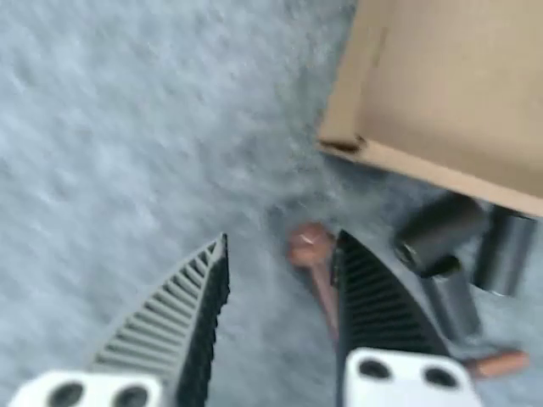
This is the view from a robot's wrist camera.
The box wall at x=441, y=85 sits 15.7 cm from the camera.
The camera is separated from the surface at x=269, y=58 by 13.9 cm.
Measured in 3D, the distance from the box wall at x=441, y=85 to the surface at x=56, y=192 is 15.5 cm.
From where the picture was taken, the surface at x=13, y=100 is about 13.3 cm away.
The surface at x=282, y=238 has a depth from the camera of 15.0 cm.
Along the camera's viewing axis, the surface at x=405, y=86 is 15.4 cm out.
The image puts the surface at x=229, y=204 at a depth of 14.6 cm.
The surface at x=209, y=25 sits 13.6 cm from the camera.
